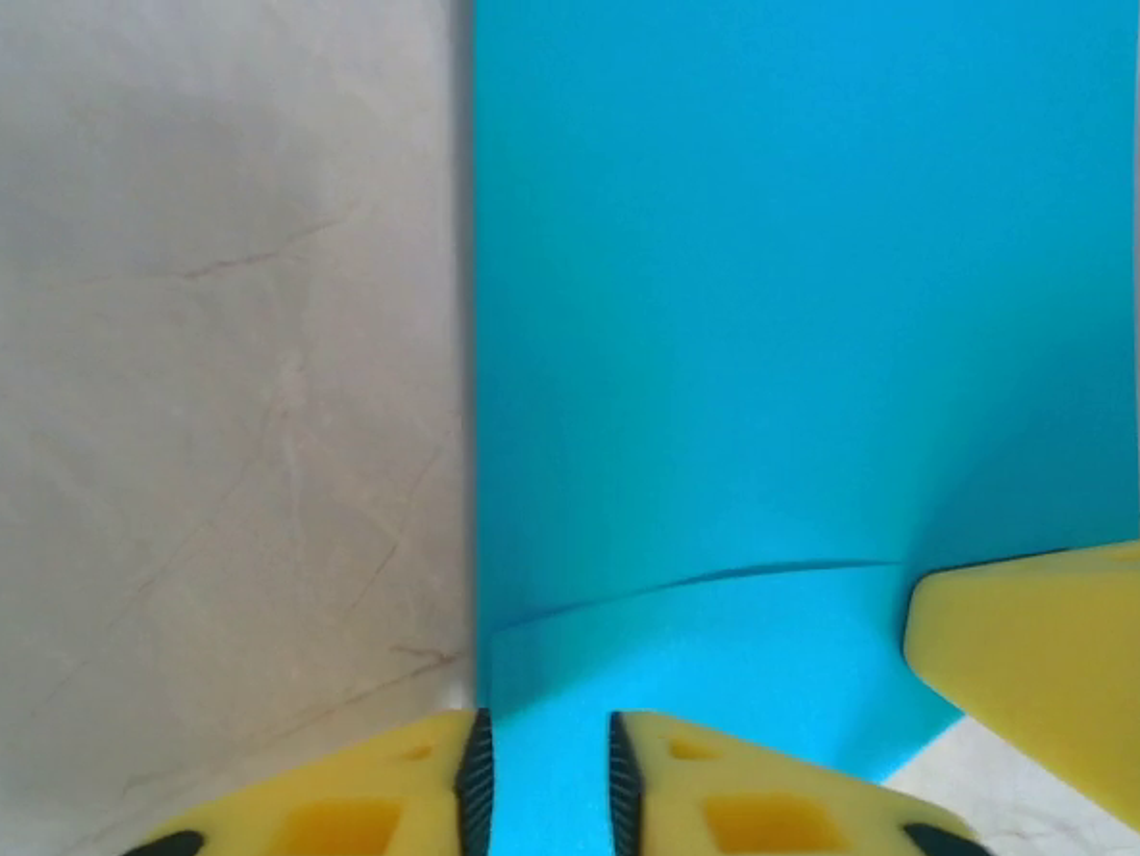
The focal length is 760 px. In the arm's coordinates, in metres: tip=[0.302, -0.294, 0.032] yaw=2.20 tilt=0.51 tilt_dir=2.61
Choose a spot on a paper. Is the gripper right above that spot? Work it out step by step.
Paper: pixel (804, 291)
Where the gripper would land: (511, 706)
Error right in the image ~ 0.045 m
Error up in the image ~ 0.054 m
Image right, in the arm's axes = (cos(yaw), sin(yaw)) = (cos(2.20), sin(2.20)) = (-0.589, 0.808)
Image up, in the arm's axes = (-sin(yaw), cos(yaw)) = (-0.808, -0.589)
Move = error right * image right + error up * image up = 0.045 * (-0.589, 0.808) + 0.054 * (-0.808, -0.589) = (-0.070, 0.005) m
New position = tip + move = (0.302, -0.294) + (-0.070, 0.005) = (0.232, -0.289) m
Distance to move = sqrt((-0.070)**2 + 0.005**2) = 0.070 m
Lined up (within 0.02 m)? 0.070 >= 0.02, so no
